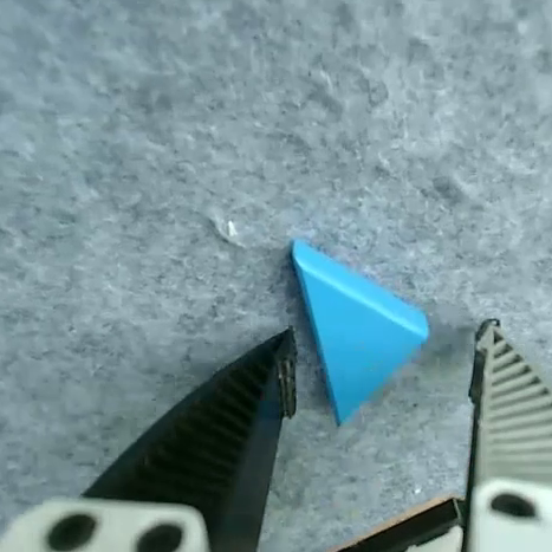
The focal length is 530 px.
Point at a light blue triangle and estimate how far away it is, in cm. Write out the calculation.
Pixel: (355, 329)
Endpoints: (314, 333), (413, 305)
Apparent size = √((413 − 314)² + (333 − 305)²) = 103 px
Actual size ≈ 2.4 cm
Depth = focal length × actual size / apparent size = 530 × 2.4 / 103 = 12.3 cm
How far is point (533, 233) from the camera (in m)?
0.114
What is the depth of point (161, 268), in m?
0.115
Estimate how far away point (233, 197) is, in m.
0.107
